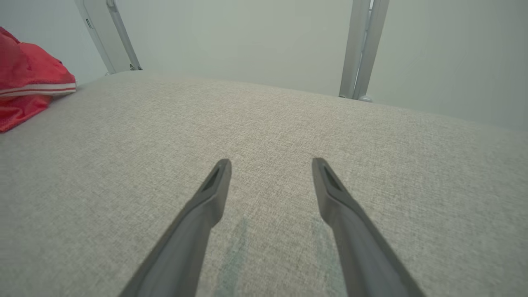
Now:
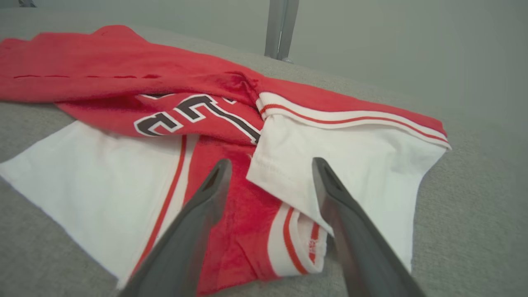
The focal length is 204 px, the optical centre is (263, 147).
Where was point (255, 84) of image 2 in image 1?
moved
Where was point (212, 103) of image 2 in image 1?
moved
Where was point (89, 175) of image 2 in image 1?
hidden
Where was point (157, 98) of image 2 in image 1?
moved
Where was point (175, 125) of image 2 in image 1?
moved
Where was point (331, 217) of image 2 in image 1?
on the gripper
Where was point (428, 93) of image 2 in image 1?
out of view
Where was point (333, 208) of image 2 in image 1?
on the gripper
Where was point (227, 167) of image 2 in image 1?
on the gripper
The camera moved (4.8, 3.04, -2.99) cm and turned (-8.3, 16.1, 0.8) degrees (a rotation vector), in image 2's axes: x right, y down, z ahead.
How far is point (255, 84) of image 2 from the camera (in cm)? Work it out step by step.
In image 1: it moved, so can't triangulate
Estimated depth ≈ 15.6 cm
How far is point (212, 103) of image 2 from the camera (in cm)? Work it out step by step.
In image 1: it moved, so can't triangulate
Estimated depth ≈ 14.7 cm
